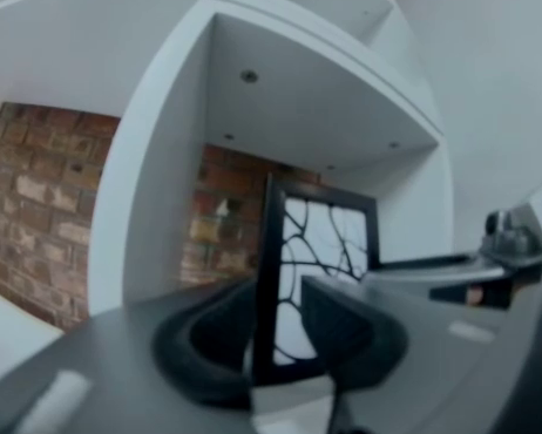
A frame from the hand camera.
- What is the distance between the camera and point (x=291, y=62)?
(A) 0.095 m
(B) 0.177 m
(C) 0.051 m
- (A) 0.095 m
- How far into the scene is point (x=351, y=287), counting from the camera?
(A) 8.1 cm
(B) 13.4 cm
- (A) 8.1 cm
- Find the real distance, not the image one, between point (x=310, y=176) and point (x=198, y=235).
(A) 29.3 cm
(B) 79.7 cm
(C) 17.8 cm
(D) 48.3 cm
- (A) 29.3 cm
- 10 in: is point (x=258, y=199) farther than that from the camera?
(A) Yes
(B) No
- (A) Yes
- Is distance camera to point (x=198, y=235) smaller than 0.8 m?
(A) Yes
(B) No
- (A) Yes
